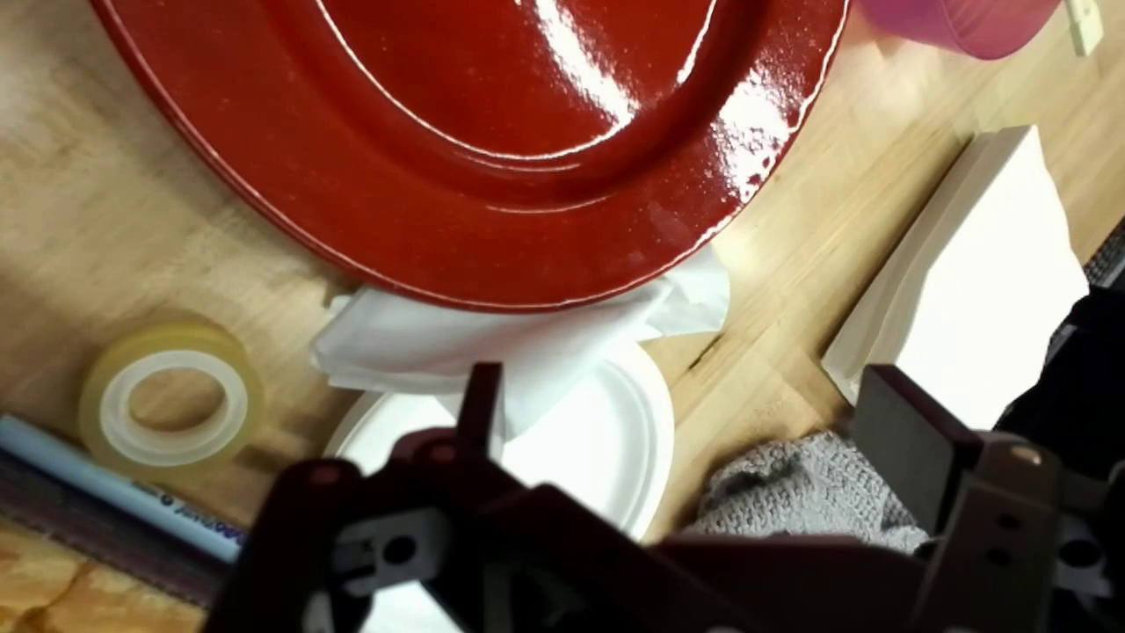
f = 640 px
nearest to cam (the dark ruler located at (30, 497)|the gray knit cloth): The dark ruler
